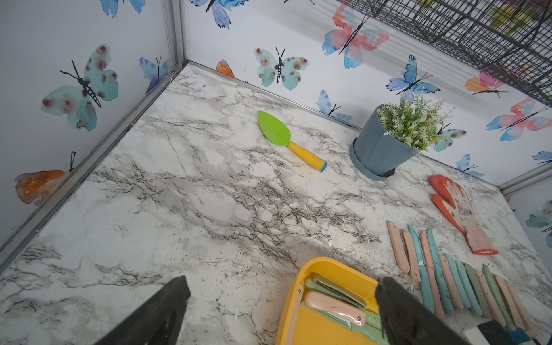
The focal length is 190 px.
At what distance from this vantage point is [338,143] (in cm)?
53.1

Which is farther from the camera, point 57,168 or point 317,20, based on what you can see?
point 317,20

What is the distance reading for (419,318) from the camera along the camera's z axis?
6.5 cm

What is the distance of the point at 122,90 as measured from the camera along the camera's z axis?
0.402 m

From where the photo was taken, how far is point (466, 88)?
0.507m

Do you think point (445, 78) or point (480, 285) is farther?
point (445, 78)

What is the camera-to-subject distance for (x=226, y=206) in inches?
13.51

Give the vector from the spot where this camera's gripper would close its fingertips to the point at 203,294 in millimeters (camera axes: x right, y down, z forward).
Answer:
(-104, 104, 173)

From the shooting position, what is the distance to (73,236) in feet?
0.849

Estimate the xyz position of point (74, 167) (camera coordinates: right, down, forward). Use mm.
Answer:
(-364, -14, 345)

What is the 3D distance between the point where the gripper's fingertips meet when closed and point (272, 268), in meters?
0.237

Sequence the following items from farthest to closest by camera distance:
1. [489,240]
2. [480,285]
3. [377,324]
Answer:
1. [489,240]
2. [480,285]
3. [377,324]

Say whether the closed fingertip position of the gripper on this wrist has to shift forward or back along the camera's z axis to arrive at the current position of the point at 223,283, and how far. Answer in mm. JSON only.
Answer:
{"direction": "forward", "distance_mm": 188}

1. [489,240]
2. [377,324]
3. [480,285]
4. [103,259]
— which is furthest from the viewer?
[489,240]

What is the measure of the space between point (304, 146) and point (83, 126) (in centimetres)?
43.3

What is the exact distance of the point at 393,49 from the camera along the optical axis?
1.552 ft

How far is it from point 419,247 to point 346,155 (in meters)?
0.250

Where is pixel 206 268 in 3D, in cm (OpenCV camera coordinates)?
(-10.7, 12.9, 28.6)

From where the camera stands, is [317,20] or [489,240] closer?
[317,20]

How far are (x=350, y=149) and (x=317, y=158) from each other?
0.144m

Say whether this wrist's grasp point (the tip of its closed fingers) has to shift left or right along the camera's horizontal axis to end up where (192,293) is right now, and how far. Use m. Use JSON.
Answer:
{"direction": "left", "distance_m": 0.119}

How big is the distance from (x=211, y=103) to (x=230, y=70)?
6.21 inches

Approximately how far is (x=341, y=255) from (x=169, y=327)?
1.096 feet

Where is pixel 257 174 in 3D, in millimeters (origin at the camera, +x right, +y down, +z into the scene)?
(-44, -2, 398)

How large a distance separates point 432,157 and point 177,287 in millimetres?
821

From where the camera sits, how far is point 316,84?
55.9 cm

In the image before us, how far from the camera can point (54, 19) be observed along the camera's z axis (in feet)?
0.847
